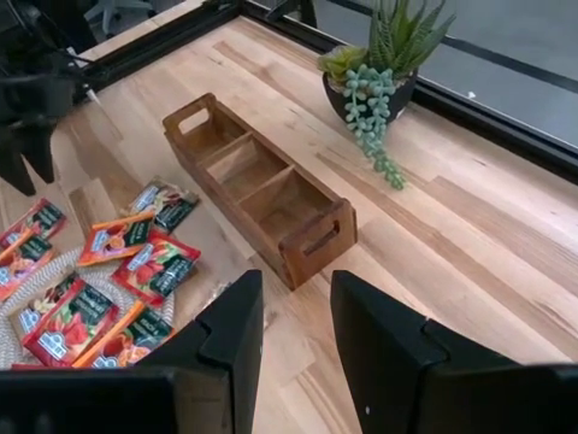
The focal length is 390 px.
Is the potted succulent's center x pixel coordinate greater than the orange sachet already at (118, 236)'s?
yes
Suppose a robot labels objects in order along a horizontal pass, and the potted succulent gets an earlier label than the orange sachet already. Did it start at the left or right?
right
